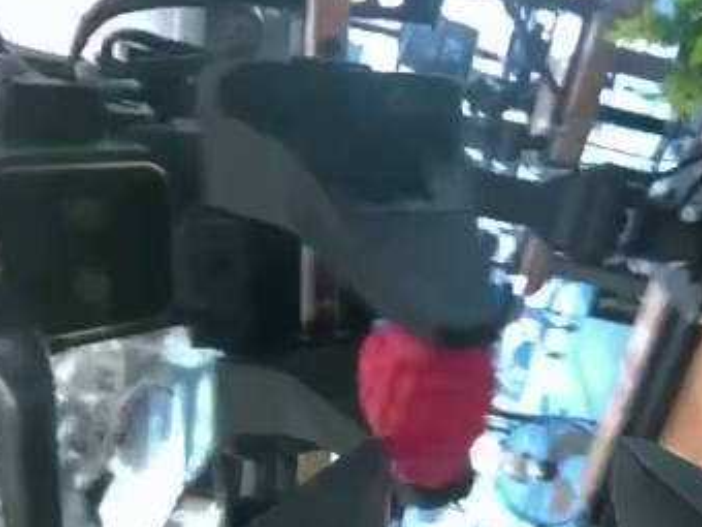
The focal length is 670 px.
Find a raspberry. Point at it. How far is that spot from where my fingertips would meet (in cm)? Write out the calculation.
Where the fingertips would meet: at (514, 468), depth ≈ 11.0 cm
Raspberry: at (424, 395), depth ≈ 10.2 cm
Forward = object depth - fingertip depth = 10.2 - 11.0 = -0.8 cm
Right of the fingertips ≈ -1.4 cm
Down from the fingertips ≈ -1.2 cm
Distance = sqrt(forward^2 + right^2 + down^2) = sqrt((-0.8)^2 + (-1.4)^2 + (-1.2)^2) = 2.0 cm
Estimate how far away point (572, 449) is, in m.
3.429
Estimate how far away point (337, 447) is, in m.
0.137
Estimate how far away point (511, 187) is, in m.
0.565
